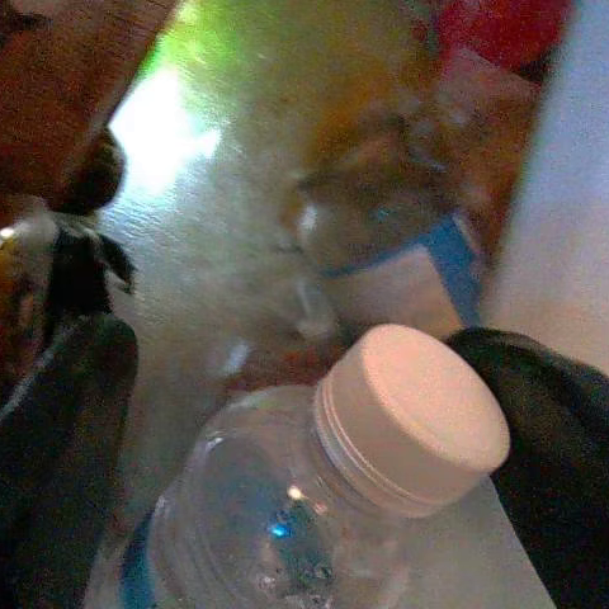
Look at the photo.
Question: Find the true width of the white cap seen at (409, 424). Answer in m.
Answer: 0.026m

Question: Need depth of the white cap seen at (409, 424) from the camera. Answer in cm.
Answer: 7.2cm

